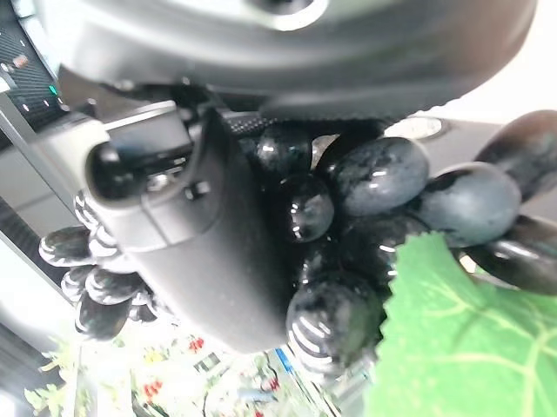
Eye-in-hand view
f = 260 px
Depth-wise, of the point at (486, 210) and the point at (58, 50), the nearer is the point at (58, 50).
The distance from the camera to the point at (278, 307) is 8.5 centimetres.
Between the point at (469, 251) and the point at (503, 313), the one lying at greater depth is the point at (469, 251).
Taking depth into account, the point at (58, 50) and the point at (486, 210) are 9.7 centimetres apart.
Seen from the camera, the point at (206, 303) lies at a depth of 7.0 centimetres.
